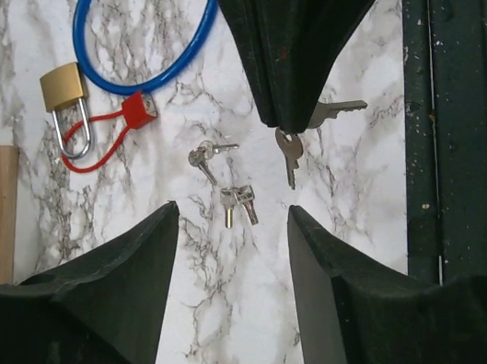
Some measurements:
Q: How far are the fingers' ends from the brass padlock (centimeters)? Leave out the unit.
A: 37
